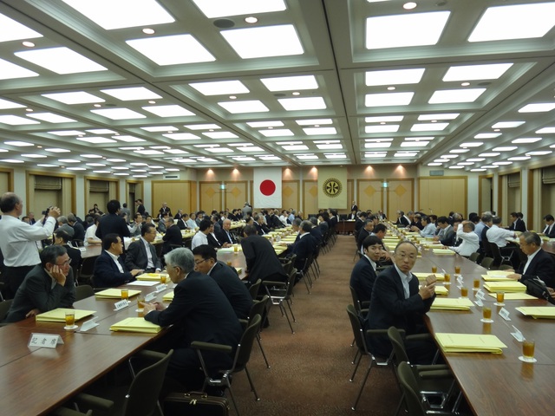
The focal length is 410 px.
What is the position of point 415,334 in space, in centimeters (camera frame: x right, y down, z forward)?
(110, 101, 325)

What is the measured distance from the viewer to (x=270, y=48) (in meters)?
5.53

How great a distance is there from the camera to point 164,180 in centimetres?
2381

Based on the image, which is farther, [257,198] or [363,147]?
[257,198]

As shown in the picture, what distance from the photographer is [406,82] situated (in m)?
7.09

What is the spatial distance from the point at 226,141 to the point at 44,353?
37.4ft

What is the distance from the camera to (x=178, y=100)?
790cm

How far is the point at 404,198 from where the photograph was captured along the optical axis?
2209 centimetres

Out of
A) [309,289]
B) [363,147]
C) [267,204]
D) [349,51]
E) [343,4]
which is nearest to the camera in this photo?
[343,4]

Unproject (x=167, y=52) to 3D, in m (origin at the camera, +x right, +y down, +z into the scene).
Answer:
(-1.53, -2.18, 5.70)

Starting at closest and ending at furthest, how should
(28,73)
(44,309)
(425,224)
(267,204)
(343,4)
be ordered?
(44,309), (343,4), (28,73), (425,224), (267,204)

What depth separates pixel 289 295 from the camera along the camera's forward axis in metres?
5.19

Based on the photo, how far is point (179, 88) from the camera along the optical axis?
23.9 ft

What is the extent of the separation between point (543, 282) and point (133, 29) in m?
5.23

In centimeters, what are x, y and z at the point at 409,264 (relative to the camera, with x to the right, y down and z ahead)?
(109, 47, 335)

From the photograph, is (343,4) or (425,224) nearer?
(343,4)

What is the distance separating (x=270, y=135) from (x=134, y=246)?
25.5ft

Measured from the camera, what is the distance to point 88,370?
2.13 metres

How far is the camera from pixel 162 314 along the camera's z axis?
281cm

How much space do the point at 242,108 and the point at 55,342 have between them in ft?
24.1

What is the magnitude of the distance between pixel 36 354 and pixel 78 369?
40 cm

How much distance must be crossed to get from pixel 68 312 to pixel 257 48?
409 centimetres

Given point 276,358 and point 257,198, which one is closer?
point 276,358
